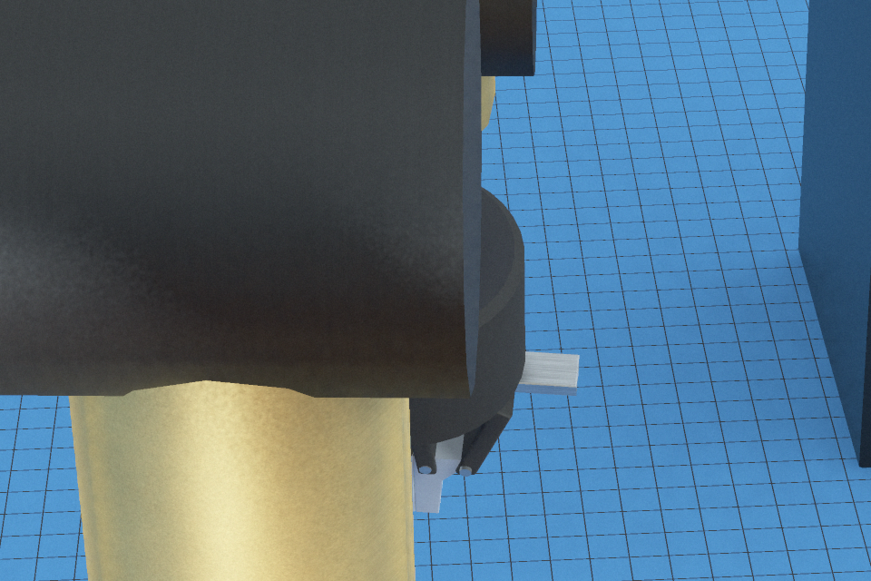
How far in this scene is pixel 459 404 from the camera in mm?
1059

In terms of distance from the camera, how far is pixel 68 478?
8.845ft

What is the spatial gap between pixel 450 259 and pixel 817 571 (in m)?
2.08

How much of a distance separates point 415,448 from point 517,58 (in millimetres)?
239

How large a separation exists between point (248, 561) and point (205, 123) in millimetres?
93

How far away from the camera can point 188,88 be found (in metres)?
0.51

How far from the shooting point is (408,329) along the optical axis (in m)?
0.52

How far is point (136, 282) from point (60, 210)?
1.8cm

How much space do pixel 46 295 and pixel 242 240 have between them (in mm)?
36

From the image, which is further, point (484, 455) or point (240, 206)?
point (484, 455)

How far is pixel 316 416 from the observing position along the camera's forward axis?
1.804ft

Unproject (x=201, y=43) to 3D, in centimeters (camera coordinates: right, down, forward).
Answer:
(-4.0, -4.2, 51.7)

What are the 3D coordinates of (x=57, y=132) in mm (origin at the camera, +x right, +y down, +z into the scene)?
(-64, -27, 514)

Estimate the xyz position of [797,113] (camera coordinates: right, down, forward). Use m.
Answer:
(0.389, -0.189, 3.260)

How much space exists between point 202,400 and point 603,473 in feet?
7.07

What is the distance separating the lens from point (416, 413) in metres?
1.06

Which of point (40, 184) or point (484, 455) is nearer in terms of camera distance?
point (40, 184)

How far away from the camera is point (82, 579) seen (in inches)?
101.03

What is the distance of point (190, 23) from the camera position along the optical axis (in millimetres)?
520

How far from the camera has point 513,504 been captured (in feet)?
8.68
